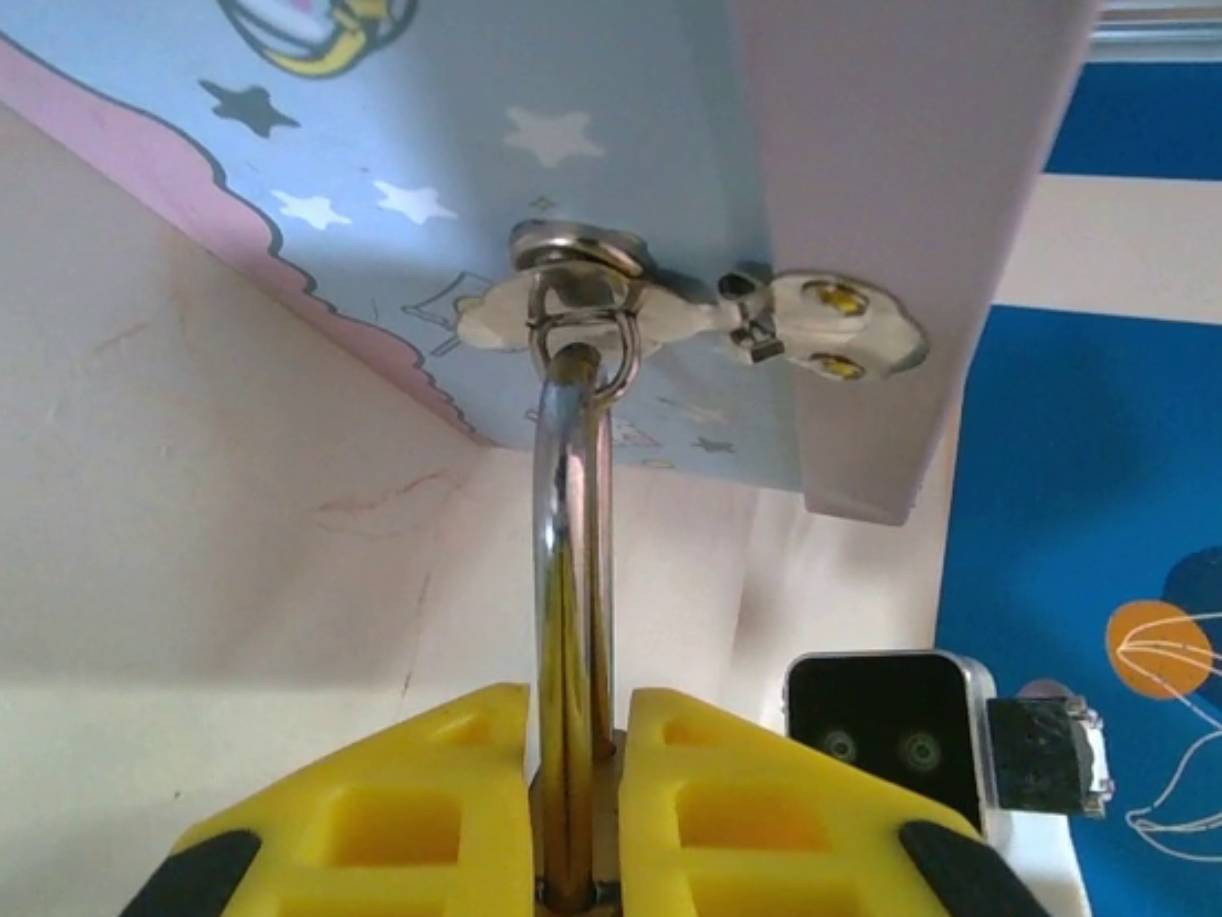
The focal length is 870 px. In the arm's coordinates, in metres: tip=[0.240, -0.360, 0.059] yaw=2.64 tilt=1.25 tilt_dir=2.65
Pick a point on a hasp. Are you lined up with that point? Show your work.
Hasp: at (586, 301)
Where the gripper would land, going straight down: (248, 653)
Gap right in the picture ≈ -0.001 m
Gap up in the picture ≈ 0.049 m
Picture right, in the arm's axes = (cos(yaw), sin(yaw)) = (cos(2.64), sin(2.64)) = (-0.877, 0.481)
Picture up, in the arm's axes = (-sin(yaw), cos(yaw)) = (-0.481, -0.877)
Move = gap right × picture right + gap up × picture up = -0.001 × (-0.877, 0.481) + 0.049 × (-0.481, -0.877) = (-0.023, -0.043) m
New position = tip + move = (0.240, -0.360) + (-0.023, -0.043) = (0.217, -0.403) m
Distance to move = √((-0.023)² + (-0.043)²) = 0.049 m
Lined up (within 0.02 m)? 0.049 ≥ 0.02, so no
